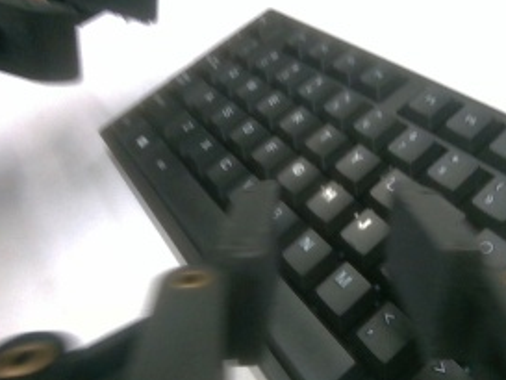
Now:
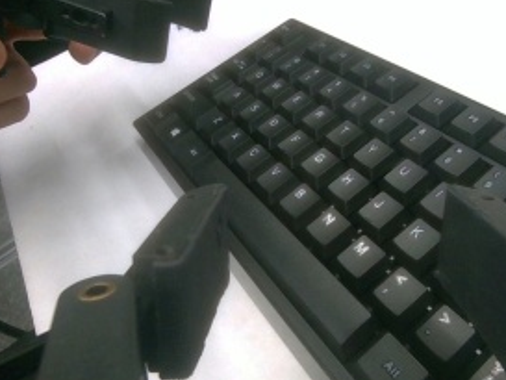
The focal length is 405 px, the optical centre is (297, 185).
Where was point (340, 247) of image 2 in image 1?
[319, 277]
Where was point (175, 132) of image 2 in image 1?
[142, 141]
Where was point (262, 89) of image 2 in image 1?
[236, 91]
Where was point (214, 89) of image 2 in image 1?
[185, 92]
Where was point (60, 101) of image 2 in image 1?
[27, 107]
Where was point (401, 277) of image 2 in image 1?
[388, 313]
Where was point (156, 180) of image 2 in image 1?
[126, 195]
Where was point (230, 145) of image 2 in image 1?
[201, 156]
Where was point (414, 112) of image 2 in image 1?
[404, 113]
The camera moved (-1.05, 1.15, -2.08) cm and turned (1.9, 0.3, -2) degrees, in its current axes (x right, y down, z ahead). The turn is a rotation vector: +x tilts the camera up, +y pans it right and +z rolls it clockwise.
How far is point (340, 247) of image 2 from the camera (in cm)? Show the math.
In image 1: (319, 277)
Lens distortion: small
Corrected for the turn = (319, 277) rotated by (-1.9, -0.3, 2) degrees = (314, 292)
Disparity in y = 292 - 247 = 45 px
Pixels from centre = 292 - 185 = 107 px
Depth = (focal length * move down - pixels from centre * move ahead) / disparity = (405 * 1.15 - 107 * (-2.08)) / 45 = (465.75 - (-222.56)) / 45 = 688.31 / 45 = 15.3 cm
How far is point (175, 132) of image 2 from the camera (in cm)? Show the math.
In image 1: (142, 141)
Lens distortion: small
Corrected for the turn = (142, 141) rotated by (-1.9, -0.3, 2) degrees = (141, 149)
Disparity in x = 141 - 175 = -34 px
Pixels from centre = 141 - 297 = -156 px
Depth = (focal length * move right - pixels from centre * move ahead) / disparity = (405 * (-1.05) - (-156) * (-2.08)) / (-34) = (-425.25 - 324.48) / (-34) = -749.73 / (-34) = 22.1 cm
